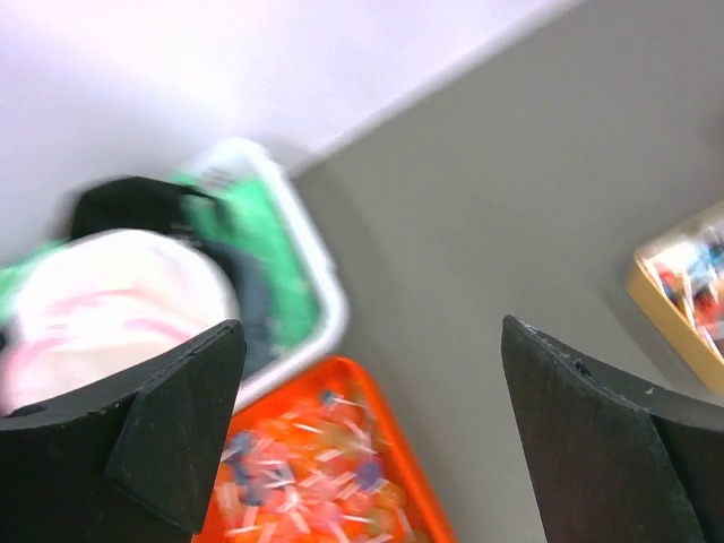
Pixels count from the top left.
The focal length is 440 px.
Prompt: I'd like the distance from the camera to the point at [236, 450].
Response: ~16.8 inches

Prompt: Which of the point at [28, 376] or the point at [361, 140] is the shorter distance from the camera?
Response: The point at [28, 376]

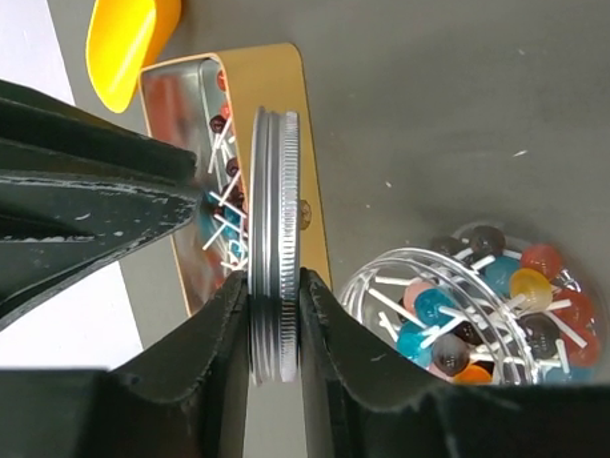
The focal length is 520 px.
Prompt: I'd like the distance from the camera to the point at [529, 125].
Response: ~7.8 inches

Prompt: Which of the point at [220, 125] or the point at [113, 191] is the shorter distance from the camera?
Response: The point at [113, 191]

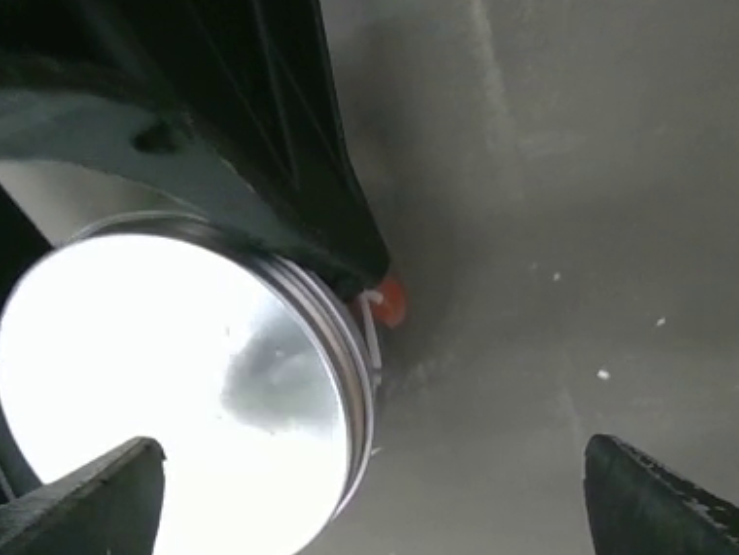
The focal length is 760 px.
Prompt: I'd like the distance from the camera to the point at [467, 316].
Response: ~8.2 inches

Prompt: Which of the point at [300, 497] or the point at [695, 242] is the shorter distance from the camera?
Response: The point at [300, 497]

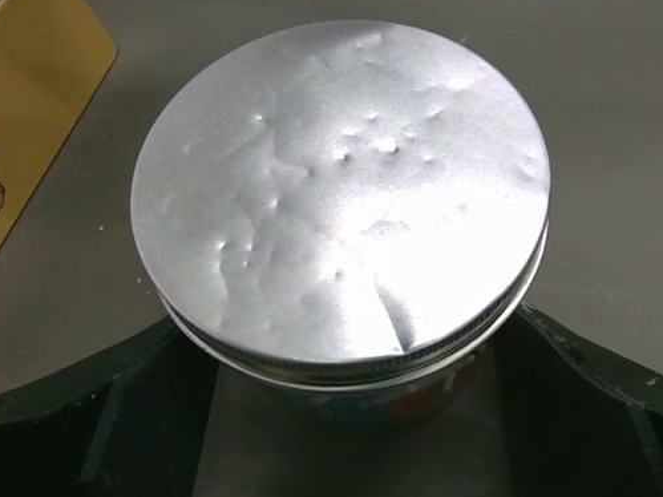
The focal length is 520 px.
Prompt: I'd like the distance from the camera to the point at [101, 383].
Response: ~3.4 inches

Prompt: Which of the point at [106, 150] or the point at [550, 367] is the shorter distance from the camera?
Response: The point at [550, 367]

